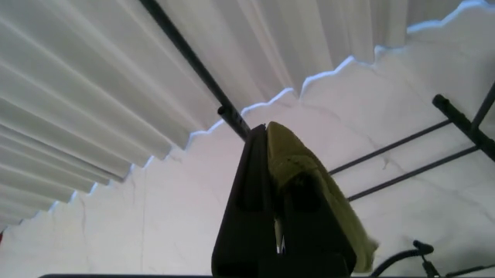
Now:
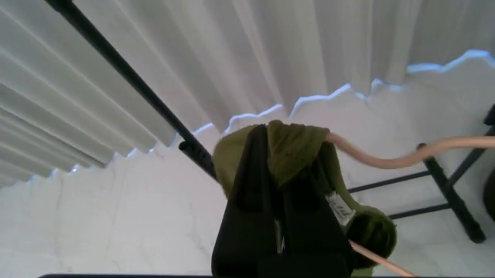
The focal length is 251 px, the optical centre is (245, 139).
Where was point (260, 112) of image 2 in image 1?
[269, 99]
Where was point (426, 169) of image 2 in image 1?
[446, 118]
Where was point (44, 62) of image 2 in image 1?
[58, 79]
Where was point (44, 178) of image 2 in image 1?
[65, 203]
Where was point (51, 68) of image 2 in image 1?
[64, 83]
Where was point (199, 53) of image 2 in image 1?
[205, 46]
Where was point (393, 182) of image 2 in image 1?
[416, 137]
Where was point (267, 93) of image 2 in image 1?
[274, 80]
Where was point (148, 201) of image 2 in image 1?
[175, 205]
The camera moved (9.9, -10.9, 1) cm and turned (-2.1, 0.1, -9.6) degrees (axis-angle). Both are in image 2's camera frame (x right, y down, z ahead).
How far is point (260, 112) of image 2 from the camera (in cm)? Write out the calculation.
In image 1: (269, 99)
Lens distortion: small
With the camera's turn undone = (269, 99) rotated by (2.1, -0.1, 9.6) degrees = (276, 94)
Shift in y = 94 - 112 = -18 px
Pixels from centre = 94 - 139 = -45 px
Depth = (focal length * move down - pixels from centre * move ahead) / shift = (251 * (-10.9) - (-45) * 1) / (-18) = (-2735.9 - (-45)) / (-18) = -2690.9 / (-18) = 149.5 cm
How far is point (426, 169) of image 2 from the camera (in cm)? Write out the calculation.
In image 1: (446, 118)
Lens distortion: small
With the camera's turn undone = (446, 118) rotated by (2.1, -0.1, 9.6) degrees = (447, 143)
Shift in y = 143 - 169 = -26 px
Pixels from centre = 143 - 139 = 4 px
Depth = (focal length * move down - pixels from centre * move ahead) / shift = (251 * (-10.9) - 4 * 1) / (-26) = (-2735.9 - 4) / (-26) = -2739.9 / (-26) = 105.4 cm
